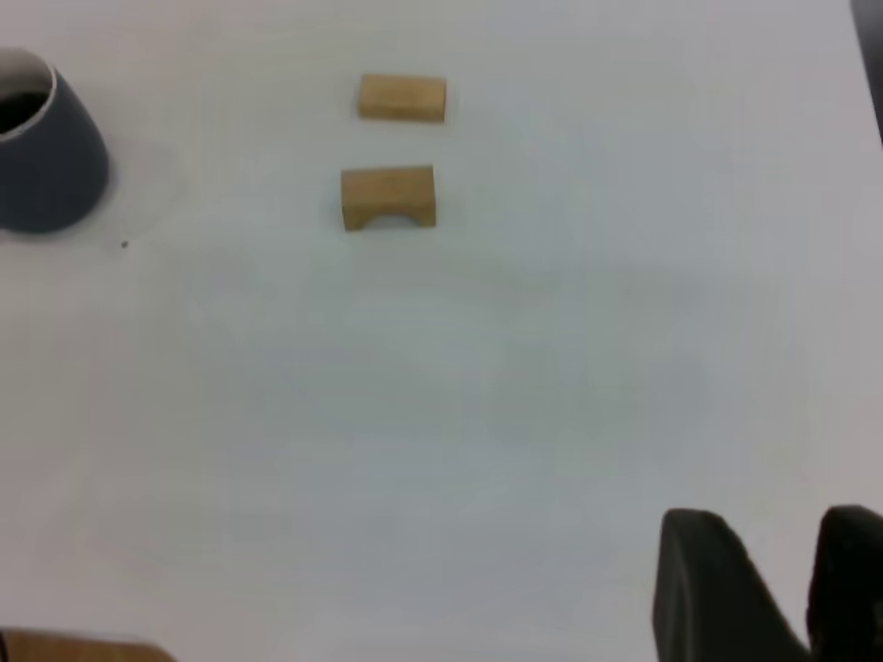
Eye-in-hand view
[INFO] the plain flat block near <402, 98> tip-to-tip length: 6.6 centimeters.
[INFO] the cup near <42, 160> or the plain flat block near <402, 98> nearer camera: The cup.
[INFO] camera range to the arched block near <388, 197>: 57.2 centimeters.
